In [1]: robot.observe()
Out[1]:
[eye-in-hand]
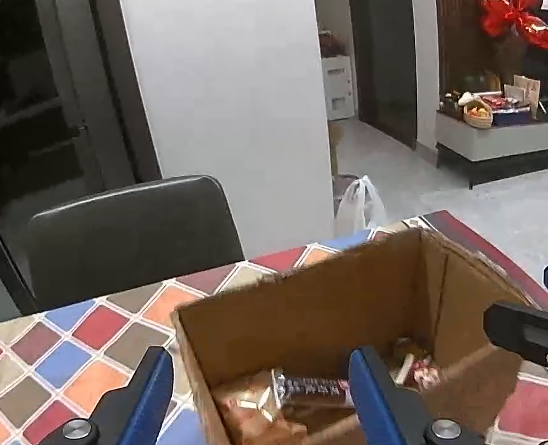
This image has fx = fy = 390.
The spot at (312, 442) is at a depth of 6.8 inches.
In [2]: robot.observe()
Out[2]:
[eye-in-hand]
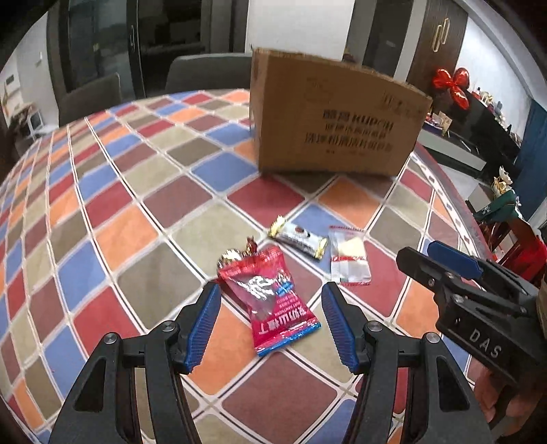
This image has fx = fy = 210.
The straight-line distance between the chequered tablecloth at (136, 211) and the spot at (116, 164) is 5.6 inches.
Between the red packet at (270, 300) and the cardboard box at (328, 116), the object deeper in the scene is the cardboard box.
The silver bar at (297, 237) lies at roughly 8.0 inches from the camera.
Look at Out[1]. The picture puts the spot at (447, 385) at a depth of 7.6 inches.
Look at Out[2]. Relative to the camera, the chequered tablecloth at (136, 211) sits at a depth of 8.4 inches.
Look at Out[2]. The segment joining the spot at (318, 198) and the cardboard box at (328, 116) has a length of 4.0 inches.
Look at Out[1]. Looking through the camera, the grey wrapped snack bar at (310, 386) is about 12.3 inches away.
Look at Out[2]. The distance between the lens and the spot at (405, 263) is 4.8 inches.
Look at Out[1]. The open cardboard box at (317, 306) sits 12.9 inches from the camera.
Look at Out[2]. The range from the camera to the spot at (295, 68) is 6.1 inches.
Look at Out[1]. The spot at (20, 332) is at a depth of 19.2 inches.
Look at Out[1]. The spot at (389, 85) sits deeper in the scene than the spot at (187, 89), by 70.4 inches.
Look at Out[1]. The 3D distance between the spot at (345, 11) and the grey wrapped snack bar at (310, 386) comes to 136.0 inches.
